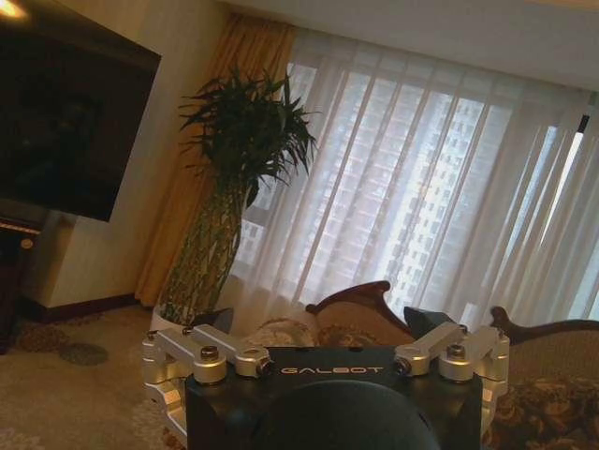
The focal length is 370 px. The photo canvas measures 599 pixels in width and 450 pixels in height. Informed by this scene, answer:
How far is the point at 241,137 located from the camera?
1.837 meters

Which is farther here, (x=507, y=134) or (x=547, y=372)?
(x=507, y=134)

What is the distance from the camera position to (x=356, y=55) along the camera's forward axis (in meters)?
2.546

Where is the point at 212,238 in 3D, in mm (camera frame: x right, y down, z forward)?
(-445, 51, 1901)

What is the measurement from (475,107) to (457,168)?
406mm

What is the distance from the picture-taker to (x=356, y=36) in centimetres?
227.1

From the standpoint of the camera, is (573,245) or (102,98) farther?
(573,245)

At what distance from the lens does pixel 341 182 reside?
253.0 centimetres

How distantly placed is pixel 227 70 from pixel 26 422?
88.03 inches

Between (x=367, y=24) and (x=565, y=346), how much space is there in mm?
1927

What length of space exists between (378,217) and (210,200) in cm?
113.1

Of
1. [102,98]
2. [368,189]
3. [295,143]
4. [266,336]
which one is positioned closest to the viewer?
[266,336]

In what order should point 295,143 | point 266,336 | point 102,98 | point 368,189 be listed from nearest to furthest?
point 266,336 → point 102,98 → point 295,143 → point 368,189

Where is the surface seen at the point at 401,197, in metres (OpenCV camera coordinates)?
(0.671, -0.206, 2.433)

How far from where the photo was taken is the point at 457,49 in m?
2.034

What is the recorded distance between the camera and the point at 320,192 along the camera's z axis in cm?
256.5

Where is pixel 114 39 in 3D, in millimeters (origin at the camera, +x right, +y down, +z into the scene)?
(-877, -895, 1741)

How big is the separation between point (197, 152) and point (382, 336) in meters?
1.712

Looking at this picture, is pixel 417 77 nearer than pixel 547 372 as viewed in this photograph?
No

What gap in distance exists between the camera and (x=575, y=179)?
221.9 centimetres

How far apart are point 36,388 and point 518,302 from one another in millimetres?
2574

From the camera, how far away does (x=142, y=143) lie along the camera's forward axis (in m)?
2.299

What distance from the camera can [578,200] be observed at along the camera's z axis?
7.248 feet
